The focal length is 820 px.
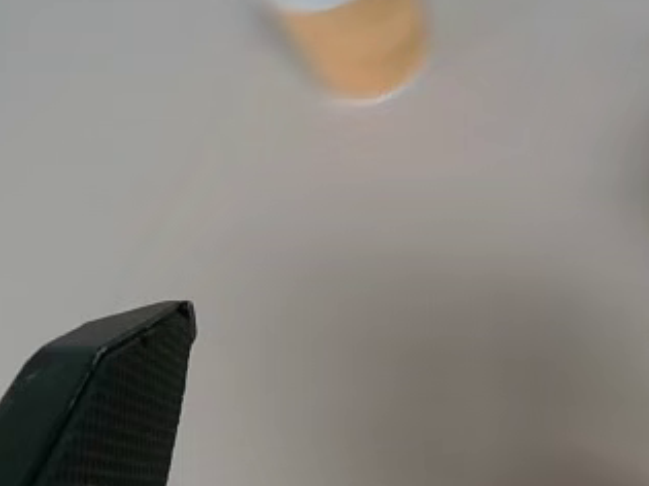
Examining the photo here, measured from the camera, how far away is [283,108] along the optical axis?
40.9 centimetres

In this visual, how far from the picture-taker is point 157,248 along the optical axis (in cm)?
39.1

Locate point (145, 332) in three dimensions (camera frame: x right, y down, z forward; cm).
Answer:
(-1.9, 1.0, 8.8)

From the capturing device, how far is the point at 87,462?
0.07 meters

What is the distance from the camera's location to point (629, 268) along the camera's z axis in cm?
30.0

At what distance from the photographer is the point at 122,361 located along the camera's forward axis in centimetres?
8.1

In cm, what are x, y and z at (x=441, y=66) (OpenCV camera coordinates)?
(5.6, -8.4, 38.7)

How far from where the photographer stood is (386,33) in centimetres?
36.3

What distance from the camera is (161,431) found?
0.301 feet

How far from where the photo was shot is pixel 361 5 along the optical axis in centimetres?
34.3

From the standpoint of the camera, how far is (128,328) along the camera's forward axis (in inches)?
3.44
